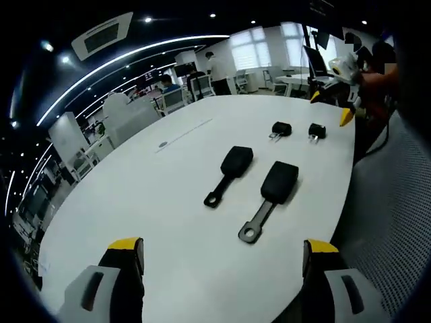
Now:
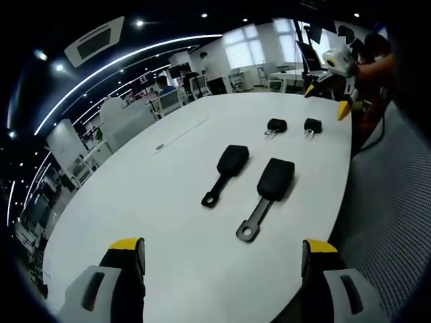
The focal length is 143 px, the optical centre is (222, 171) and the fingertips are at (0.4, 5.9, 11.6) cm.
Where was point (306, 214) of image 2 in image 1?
[308, 218]
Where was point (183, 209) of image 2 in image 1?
[185, 208]
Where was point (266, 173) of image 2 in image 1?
[270, 176]
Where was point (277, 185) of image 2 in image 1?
[281, 188]
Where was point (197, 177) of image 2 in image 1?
[200, 176]
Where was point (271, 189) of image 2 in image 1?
[274, 192]
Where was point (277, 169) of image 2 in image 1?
[281, 173]
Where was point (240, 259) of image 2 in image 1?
[241, 260]
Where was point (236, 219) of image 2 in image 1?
[238, 219]
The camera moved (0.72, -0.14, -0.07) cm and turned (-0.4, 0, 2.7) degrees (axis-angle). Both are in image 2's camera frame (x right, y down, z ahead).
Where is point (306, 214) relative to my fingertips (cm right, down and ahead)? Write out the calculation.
Same point in image 1: (308, 218)
Lens distortion: too large to triangulate
Depth by eye: about 18.7 cm
Right of the camera: about 12.9 cm
Down from the camera: about 6.7 cm
From the fingertips = (right, down, depth) - fingertips = (12.9, 6.7, 18.7) - (0.4, 5.9, 11.6) = (12.5, 0.8, 7.1) cm
Between the fingers? no
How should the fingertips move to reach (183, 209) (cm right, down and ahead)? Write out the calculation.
Same point in image 1: (185, 208)
Lens distortion: small
With the camera's turn undone = (185, 208) rotated by (0.4, 0, -2.7) degrees = (187, 209)
Shift in x = 187 - 183 = 4 px, too small to triangulate
Depth by eye: about 26.6 cm
Right of the camera: about -7.6 cm
Down from the camera: about 7.4 cm
From the fingertips = (right, down, depth) - fingertips = (-7.6, 7.4, 26.6) - (0.4, 5.9, 11.6) = (-8.0, 1.5, 15.0) cm
Between the fingers? no
